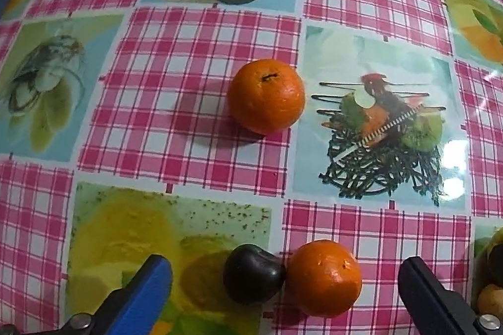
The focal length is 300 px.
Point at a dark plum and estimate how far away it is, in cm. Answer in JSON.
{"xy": [252, 272], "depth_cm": 12.9}
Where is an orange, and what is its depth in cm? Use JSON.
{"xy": [324, 285], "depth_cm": 12.2}
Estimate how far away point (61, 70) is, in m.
0.163
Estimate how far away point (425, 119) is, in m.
0.184
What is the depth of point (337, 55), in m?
0.188
